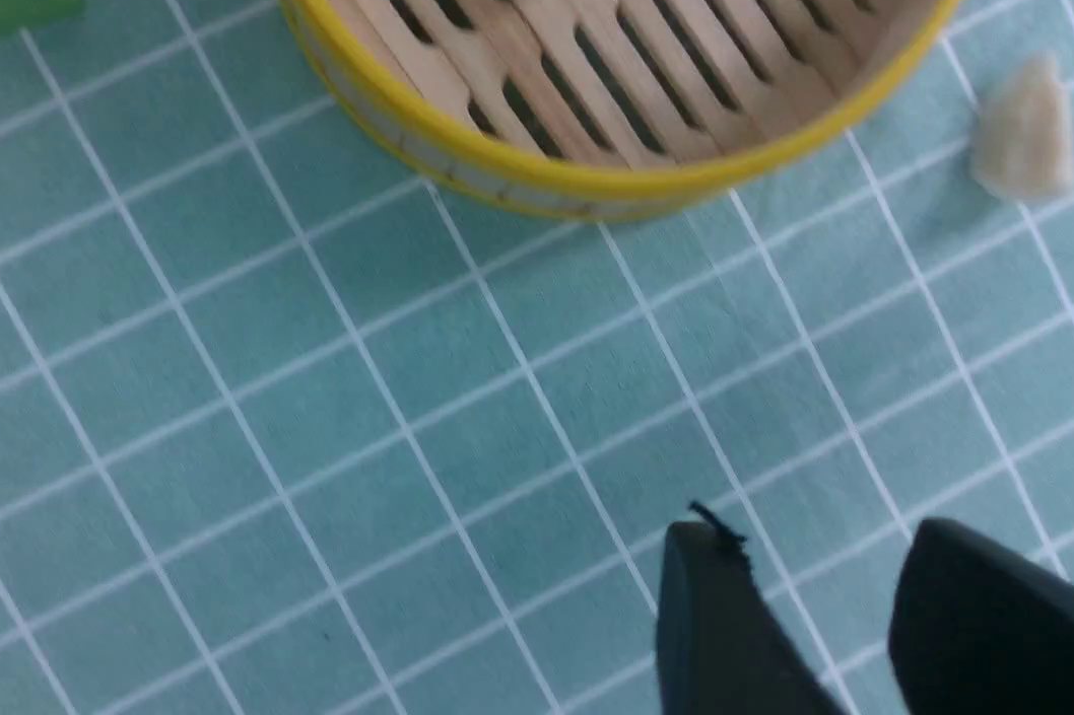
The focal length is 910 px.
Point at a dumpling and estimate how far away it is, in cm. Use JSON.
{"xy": [1022, 131], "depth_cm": 32.4}
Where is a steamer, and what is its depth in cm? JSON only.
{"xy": [617, 176], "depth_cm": 26.3}
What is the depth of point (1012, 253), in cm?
34.4
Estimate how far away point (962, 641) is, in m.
0.10
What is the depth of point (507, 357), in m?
0.33
